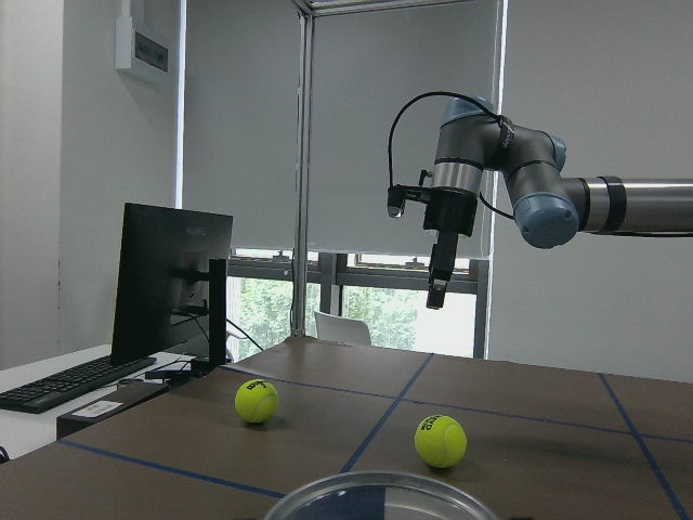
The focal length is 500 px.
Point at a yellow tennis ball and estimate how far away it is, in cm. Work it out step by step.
Location: (439, 438)
Edges: (415, 441), (467, 441)
Apparent size = 467 - 415 = 52 px
Real size ≈ 6.8 cm
Depth = focal length × real size / apparent size = 500 × 6.8 / 52 = 65.4 cm
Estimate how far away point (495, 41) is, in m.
2.299
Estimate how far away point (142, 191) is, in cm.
245.5
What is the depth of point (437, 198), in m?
0.728
